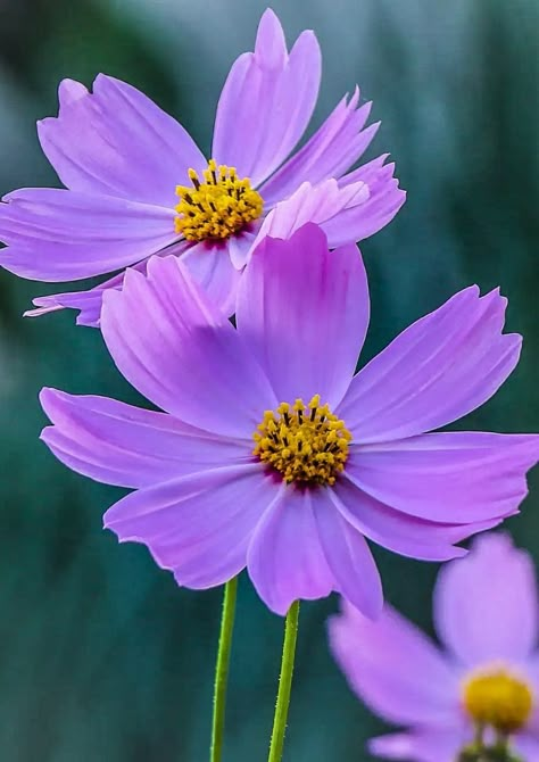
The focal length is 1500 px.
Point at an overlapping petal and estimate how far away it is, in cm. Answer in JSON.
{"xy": [131, 441], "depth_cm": 21.3}
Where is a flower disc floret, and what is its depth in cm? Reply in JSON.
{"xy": [303, 442], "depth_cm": 22.2}
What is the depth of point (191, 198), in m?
0.251
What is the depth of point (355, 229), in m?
0.219
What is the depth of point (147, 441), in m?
0.216
